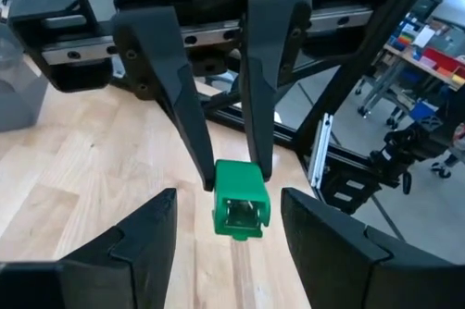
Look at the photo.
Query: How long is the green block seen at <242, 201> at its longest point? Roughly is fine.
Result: roughly 1 inch
